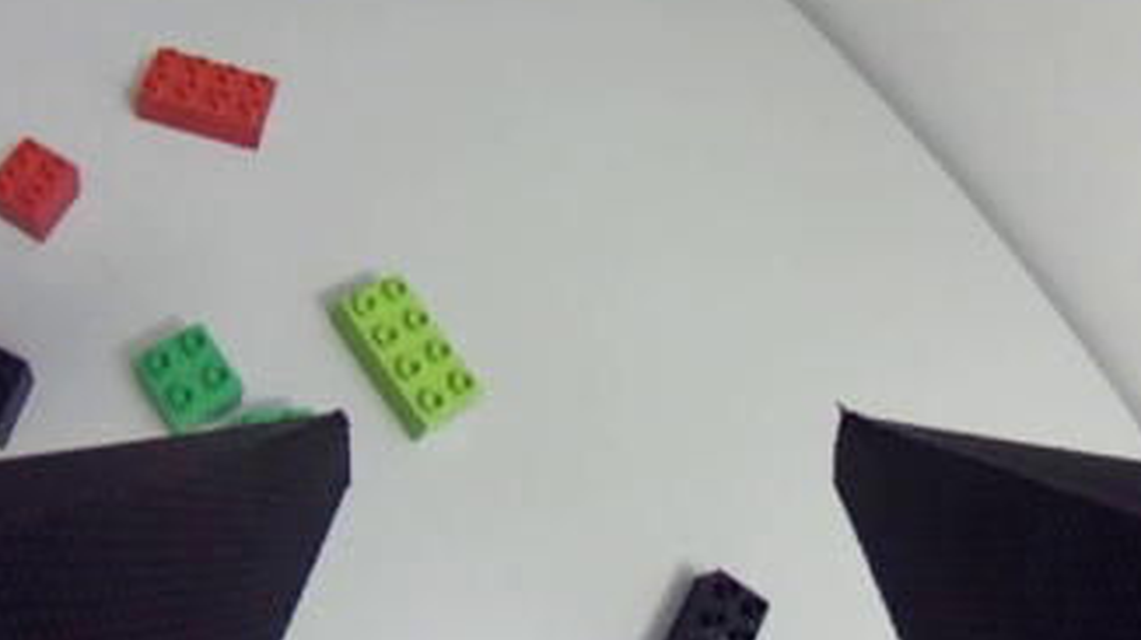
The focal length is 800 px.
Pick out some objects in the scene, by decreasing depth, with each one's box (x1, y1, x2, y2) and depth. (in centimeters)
1. red toy brick: [136, 45, 276, 147], 32.8 cm
2. lime green toy brick: [332, 276, 480, 437], 31.3 cm
3. green toy brick: [136, 325, 242, 434], 26.0 cm

